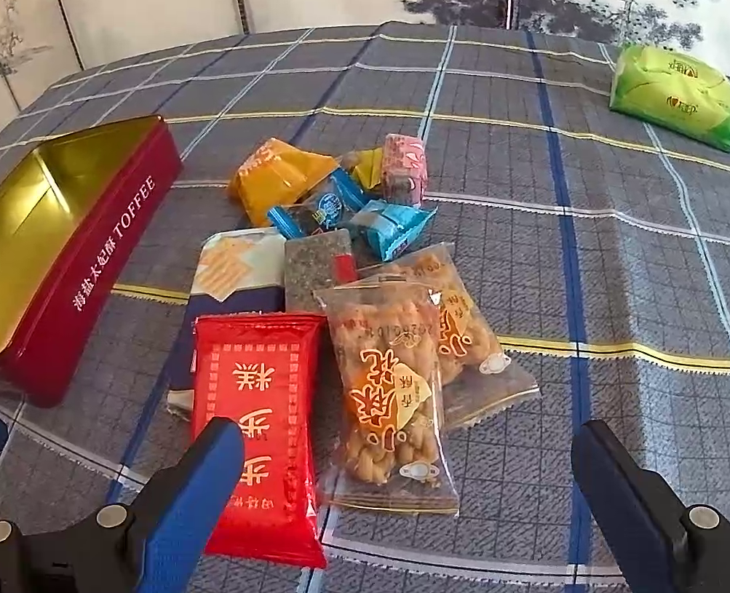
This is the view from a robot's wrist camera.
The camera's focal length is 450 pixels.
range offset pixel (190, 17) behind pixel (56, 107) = 17.7 cm
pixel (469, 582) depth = 14.5 cm
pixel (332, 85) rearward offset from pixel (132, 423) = 21.7 cm
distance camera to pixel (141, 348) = 23.4 cm
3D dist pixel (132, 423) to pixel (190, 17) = 86.5 cm
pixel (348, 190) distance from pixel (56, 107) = 62.6 cm
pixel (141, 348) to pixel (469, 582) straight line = 20.7 cm
